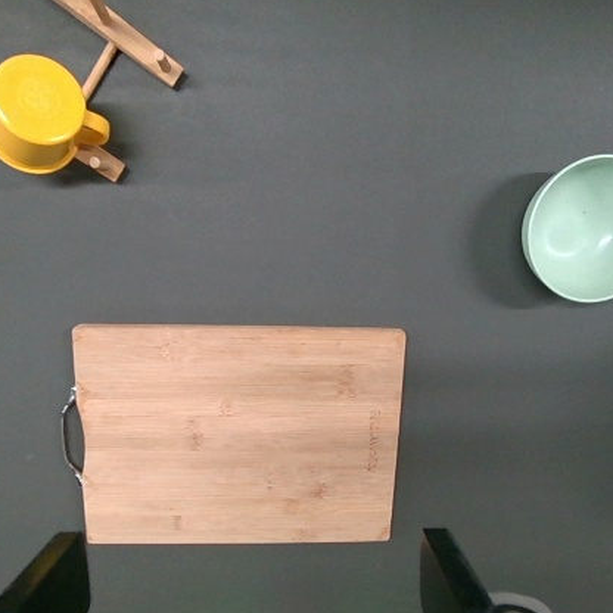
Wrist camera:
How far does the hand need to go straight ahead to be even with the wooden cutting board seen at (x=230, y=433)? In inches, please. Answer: 16.8 inches
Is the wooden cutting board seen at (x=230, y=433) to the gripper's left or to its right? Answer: Left
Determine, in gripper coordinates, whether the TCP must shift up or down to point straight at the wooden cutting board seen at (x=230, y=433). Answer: Down
